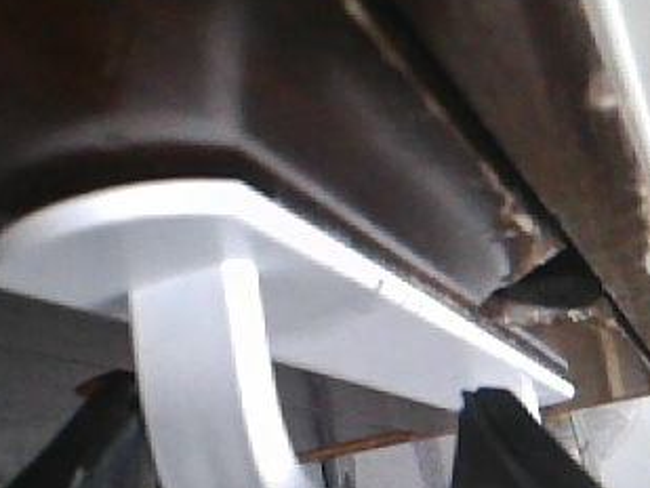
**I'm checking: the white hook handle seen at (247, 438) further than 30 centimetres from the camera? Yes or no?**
no

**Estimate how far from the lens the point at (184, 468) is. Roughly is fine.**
11 centimetres

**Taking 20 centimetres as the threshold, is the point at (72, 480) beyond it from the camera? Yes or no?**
no

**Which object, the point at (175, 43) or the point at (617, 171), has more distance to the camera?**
the point at (617, 171)

